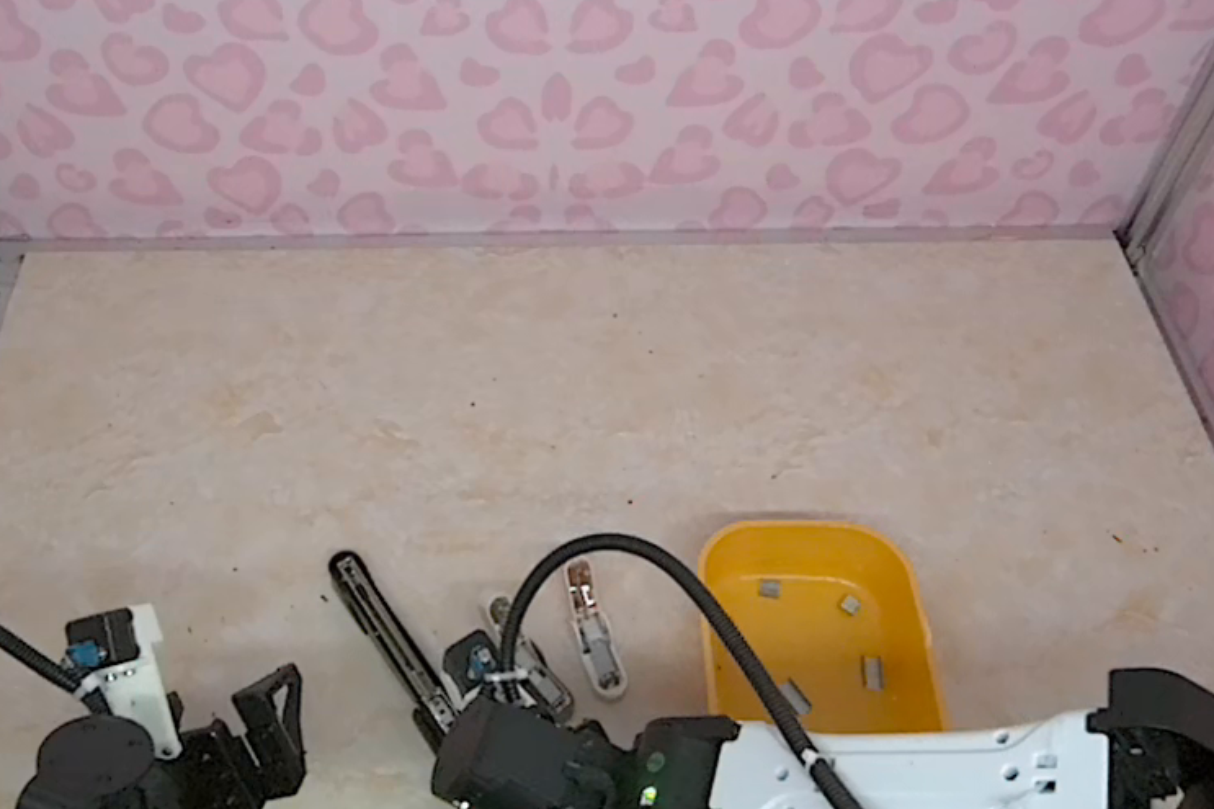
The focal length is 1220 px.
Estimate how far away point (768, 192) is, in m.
1.24
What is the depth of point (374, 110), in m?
1.15
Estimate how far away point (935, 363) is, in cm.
114.1
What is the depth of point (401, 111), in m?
1.15
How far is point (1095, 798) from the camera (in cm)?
46.3
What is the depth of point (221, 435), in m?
1.09
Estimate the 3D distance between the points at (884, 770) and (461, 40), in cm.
75.5
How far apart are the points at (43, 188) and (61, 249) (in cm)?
6.5
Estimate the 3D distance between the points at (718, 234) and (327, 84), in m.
0.43
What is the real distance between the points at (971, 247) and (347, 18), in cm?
65.9
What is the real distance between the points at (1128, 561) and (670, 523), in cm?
37.3
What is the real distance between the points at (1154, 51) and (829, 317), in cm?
37.3
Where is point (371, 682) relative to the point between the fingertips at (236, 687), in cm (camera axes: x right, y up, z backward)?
7.8, -3.1, -12.3
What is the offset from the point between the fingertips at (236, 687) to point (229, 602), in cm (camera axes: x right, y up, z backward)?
-4.1, 2.1, -17.1
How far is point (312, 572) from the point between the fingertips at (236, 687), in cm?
19.1
